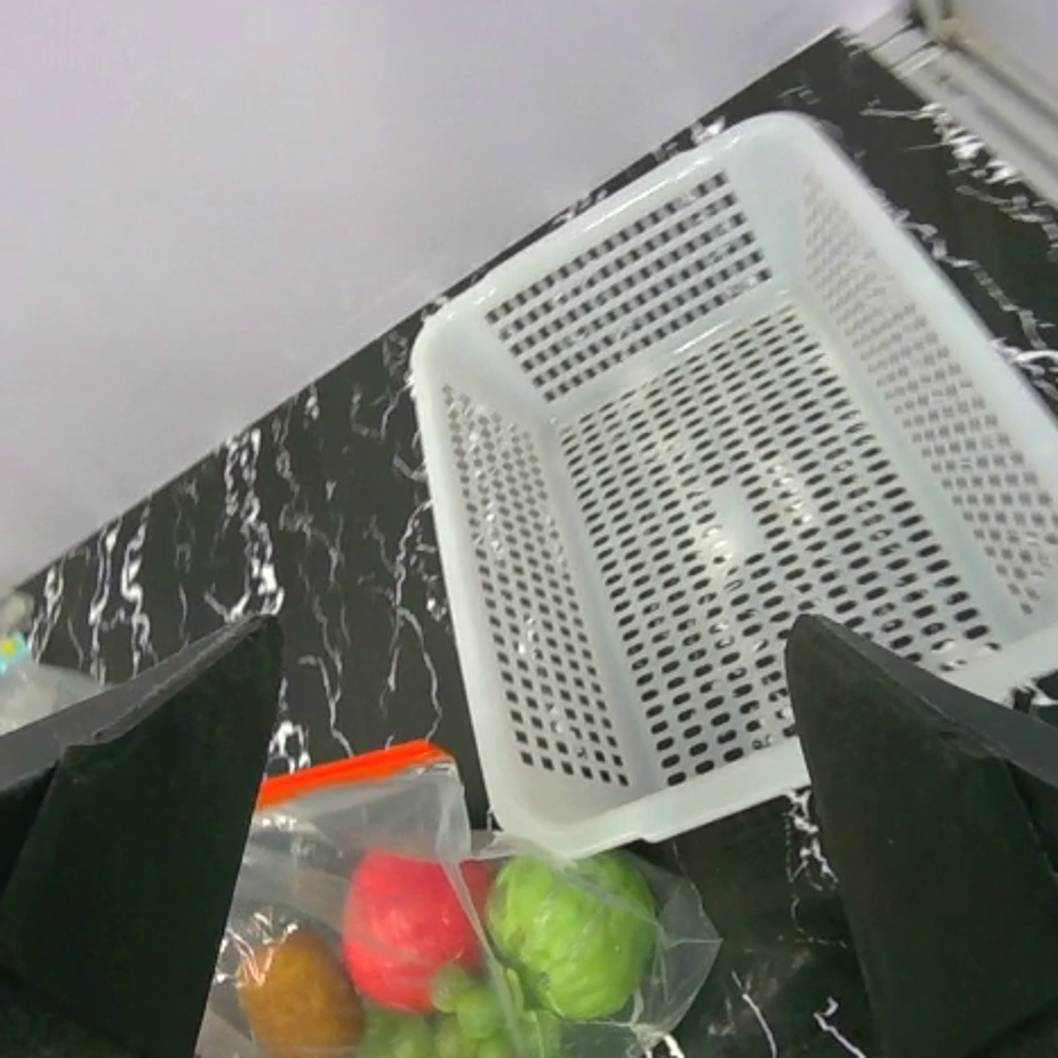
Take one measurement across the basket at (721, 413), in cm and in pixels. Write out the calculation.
Physical span: about 26.7 cm
Edges: (455, 630), (993, 348)
Apparent span = sqrt((993 - 455)^2 + (630 - 348)^2) = 607 px
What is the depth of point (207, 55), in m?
0.563
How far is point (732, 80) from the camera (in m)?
0.677
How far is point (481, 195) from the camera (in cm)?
69.4
